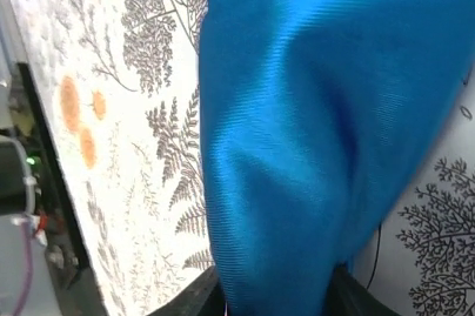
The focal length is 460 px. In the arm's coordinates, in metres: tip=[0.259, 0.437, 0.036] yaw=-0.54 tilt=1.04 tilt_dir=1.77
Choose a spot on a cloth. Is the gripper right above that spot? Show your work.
Cloth: pixel (341, 38)
Where the gripper would land: (316, 265)
Error right in the picture ≈ 0.038 m
Error up in the picture ≈ 0.066 m
Picture right, in the arm's axes = (cos(yaw), sin(yaw)) = (cos(-0.54), sin(-0.54)) = (0.858, -0.514)
Picture up, in the arm's axes = (-sin(yaw), cos(yaw)) = (0.514, 0.858)
Move = error right · picture right + error up · picture up = 0.038 · (0.858, -0.514) + 0.066 · (0.514, 0.858) = (0.067, 0.037) m
Target = tip + move = (0.259, 0.437) + (0.067, 0.037) = (0.326, 0.474) m
Distance to move = √(0.067² + 0.037²) = 0.077 m
Lined up (within 0.02 m)? 0.077 ≥ 0.02, so no
